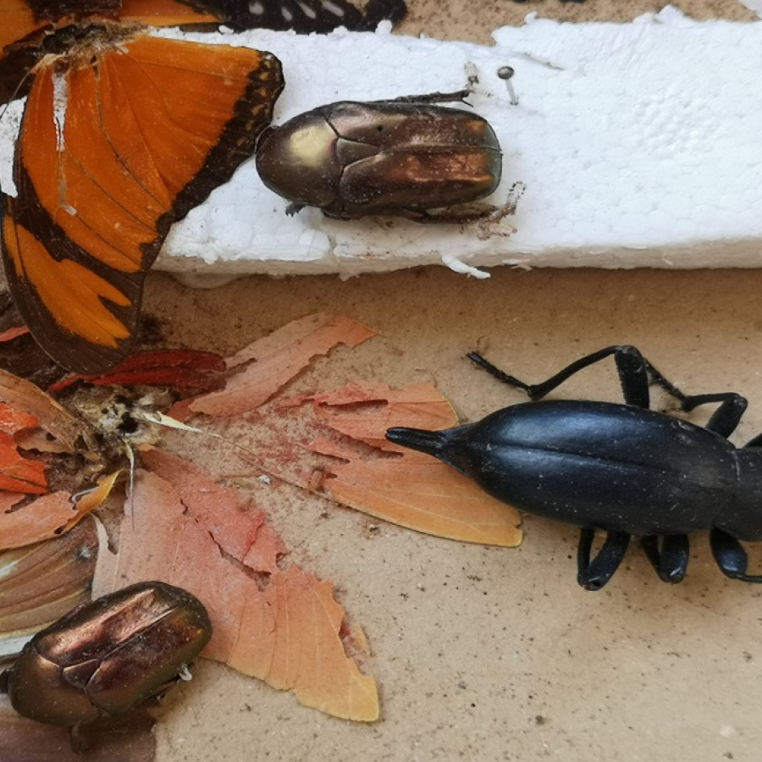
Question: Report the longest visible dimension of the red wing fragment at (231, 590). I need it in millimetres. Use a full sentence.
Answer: Based on the photo, the length of the red wing fragment at (231, 590) is estimated at 30 mm.

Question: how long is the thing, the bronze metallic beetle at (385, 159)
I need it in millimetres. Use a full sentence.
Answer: Based on the photo, the length of the bronze metallic beetle at (385, 159) is estimated at 22 mm.

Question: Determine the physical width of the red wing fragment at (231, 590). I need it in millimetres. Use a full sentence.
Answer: The estimated width of the red wing fragment at (231, 590) is 12 mm.

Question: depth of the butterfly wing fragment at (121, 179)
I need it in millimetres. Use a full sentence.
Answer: In camera coordinates, the butterfly wing fragment at (121, 179) has a depth of 102 mm.

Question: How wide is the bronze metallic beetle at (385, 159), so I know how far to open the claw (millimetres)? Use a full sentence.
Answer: The bronze metallic beetle at (385, 159) is roughly 10 mm across.

